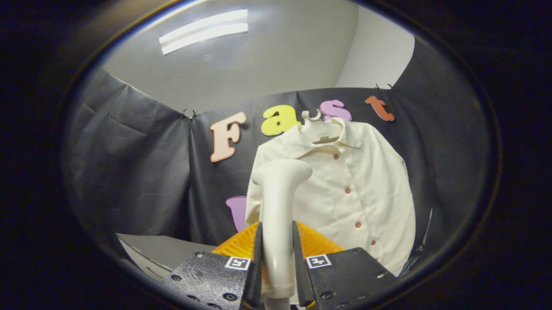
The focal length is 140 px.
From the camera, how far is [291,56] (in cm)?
147.7

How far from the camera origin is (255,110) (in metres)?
0.882

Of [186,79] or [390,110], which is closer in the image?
[390,110]

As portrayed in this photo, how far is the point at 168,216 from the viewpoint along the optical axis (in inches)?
18.73

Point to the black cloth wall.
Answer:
(129, 163)

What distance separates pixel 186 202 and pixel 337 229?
72.1 centimetres

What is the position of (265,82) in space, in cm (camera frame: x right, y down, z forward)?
(-21.3, -139.8, 185.8)

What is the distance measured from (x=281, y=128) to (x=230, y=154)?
32.9cm

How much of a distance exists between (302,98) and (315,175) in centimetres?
78.9

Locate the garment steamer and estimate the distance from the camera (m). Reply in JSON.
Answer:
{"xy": [278, 206], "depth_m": 0.136}

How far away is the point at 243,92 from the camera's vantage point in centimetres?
193.4

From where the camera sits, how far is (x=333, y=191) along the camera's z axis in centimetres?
29.4

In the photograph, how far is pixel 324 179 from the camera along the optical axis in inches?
12.24

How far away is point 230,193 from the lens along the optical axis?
26.75 inches

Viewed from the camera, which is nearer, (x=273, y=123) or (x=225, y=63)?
(x=273, y=123)

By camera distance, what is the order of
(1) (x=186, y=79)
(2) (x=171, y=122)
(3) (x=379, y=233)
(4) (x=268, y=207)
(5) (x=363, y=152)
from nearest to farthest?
(4) (x=268, y=207) < (3) (x=379, y=233) < (5) (x=363, y=152) < (2) (x=171, y=122) < (1) (x=186, y=79)

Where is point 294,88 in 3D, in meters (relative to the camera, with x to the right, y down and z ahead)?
(0.264, -1.413, 2.102)

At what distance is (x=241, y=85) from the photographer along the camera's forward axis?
1799 mm

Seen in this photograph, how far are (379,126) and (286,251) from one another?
3.086ft
